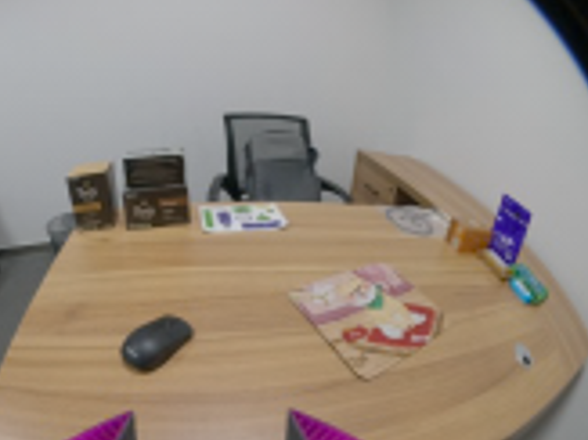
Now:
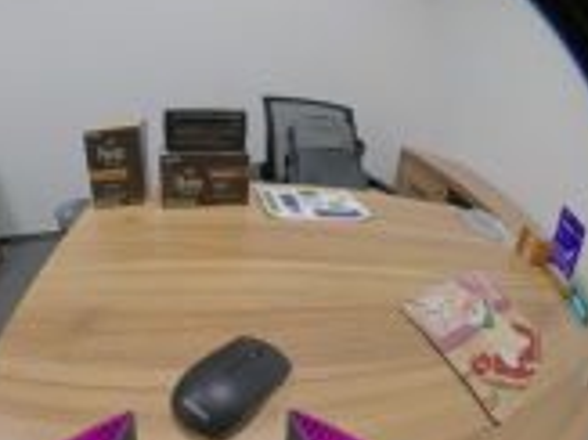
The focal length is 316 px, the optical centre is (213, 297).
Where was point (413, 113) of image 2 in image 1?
[373, 115]
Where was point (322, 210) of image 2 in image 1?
[248, 223]
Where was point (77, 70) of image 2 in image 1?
[59, 95]
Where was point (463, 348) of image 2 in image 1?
[338, 322]
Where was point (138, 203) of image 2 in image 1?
[110, 227]
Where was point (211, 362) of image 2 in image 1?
[144, 328]
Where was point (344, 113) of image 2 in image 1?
[299, 124]
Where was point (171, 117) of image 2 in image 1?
[128, 163]
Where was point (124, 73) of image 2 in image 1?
[101, 97]
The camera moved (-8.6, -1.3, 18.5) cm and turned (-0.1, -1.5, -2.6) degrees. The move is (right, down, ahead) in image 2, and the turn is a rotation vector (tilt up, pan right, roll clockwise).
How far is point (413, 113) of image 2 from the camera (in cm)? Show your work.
Same point in image 1: (373, 115)
Lens distortion: too large to triangulate
Depth by eye ≈ 133.9 cm
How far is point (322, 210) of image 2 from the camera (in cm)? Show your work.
Same point in image 1: (248, 223)
Lens distortion: too large to triangulate
Depth by eye ≈ 52.5 cm
